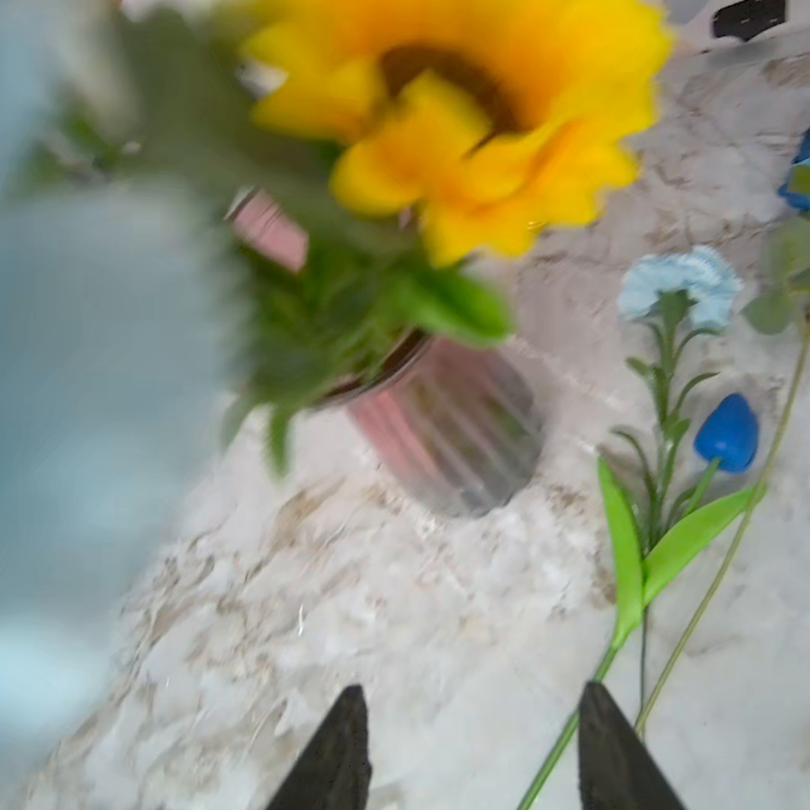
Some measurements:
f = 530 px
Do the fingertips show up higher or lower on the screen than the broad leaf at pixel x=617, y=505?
lower
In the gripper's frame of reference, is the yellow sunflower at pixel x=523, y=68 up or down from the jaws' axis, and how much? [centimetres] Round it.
up by 10cm
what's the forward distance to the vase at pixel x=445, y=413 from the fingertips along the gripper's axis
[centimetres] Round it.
~16cm
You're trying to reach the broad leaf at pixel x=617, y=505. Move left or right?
right
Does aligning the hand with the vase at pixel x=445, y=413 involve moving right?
no
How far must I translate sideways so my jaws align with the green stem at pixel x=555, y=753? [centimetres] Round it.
right by 5cm
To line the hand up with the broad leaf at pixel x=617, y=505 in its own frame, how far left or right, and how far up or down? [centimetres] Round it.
right by 9cm, down by 11cm
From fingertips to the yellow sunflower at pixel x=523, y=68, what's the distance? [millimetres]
~118mm
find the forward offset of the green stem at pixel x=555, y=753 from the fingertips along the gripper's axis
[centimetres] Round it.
~13cm
